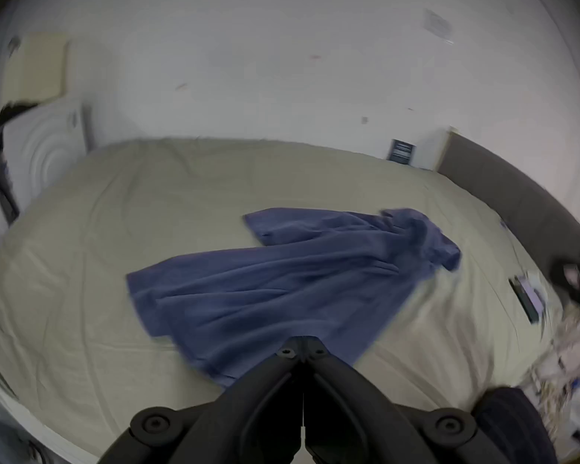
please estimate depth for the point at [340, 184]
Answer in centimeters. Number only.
61.8
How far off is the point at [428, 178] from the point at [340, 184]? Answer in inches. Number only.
27.3
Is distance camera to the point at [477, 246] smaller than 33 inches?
Yes.
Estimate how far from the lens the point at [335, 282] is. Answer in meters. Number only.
0.301
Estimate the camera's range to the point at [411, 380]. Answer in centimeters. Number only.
20.4
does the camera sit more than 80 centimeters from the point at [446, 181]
Yes.
